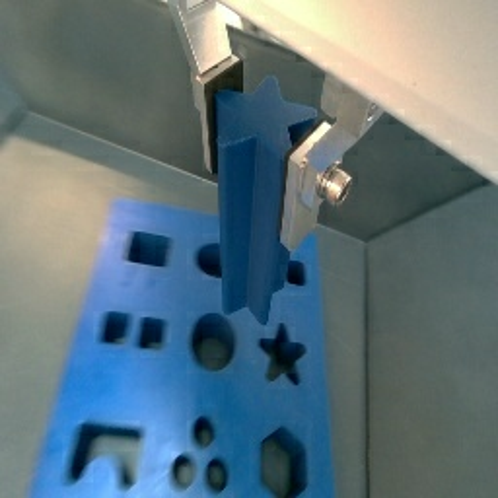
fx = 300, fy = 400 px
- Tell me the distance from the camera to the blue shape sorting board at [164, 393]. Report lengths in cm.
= 25.6
